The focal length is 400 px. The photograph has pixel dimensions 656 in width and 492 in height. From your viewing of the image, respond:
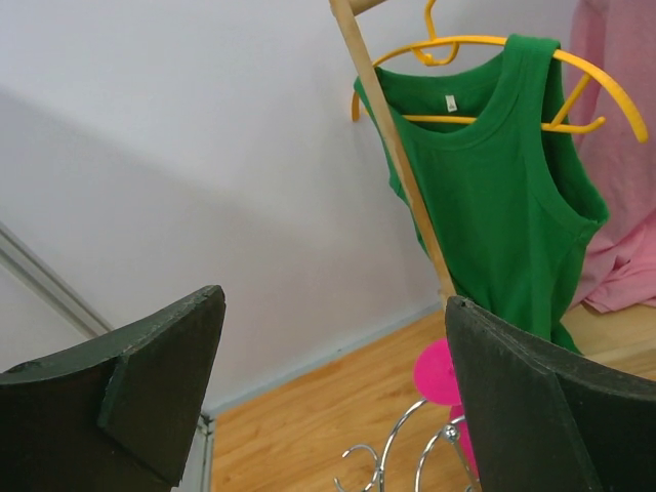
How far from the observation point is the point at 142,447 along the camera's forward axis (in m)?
0.090

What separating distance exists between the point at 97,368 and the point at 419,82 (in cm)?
48.0

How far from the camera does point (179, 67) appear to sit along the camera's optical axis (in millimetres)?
537

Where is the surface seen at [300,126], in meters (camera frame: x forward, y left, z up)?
(0.608, 0.051, 0.187)

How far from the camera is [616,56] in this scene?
0.516m

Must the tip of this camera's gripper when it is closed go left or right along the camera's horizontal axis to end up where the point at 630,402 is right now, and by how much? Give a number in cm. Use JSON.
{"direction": "right", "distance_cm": 4.2}

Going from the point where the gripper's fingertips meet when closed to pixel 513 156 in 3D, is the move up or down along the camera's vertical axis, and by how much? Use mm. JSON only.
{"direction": "up", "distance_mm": 117}

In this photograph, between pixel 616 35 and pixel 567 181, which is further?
pixel 616 35

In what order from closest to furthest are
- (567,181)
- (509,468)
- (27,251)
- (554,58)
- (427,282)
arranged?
(509,468) < (554,58) < (567,181) < (27,251) < (427,282)

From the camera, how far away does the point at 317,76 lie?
0.576 metres

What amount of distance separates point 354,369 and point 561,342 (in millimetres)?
361

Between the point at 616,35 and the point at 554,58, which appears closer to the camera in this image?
the point at 554,58

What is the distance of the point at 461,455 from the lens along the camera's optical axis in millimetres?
420

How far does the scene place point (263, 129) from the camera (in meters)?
0.599

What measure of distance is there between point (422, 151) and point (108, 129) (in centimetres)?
43.7

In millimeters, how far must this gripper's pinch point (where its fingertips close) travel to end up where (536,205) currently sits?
353

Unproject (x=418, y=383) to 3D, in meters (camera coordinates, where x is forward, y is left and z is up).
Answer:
(0.388, -0.082, -0.130)

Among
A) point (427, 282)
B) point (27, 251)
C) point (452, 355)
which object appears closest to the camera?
point (452, 355)

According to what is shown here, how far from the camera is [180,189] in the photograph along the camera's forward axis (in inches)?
24.37

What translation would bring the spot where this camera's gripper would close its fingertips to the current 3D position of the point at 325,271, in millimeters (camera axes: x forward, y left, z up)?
(593, 16, -21)

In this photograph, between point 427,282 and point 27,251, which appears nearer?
point 27,251

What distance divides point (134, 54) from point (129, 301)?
1.320ft

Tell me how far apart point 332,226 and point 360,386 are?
30.0 centimetres

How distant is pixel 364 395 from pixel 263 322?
23.2 cm

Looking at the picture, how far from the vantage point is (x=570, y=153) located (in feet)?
1.283

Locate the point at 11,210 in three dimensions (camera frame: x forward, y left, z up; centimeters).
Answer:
(58.6, 47.9, 5.8)

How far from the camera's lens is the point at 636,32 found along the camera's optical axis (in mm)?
488
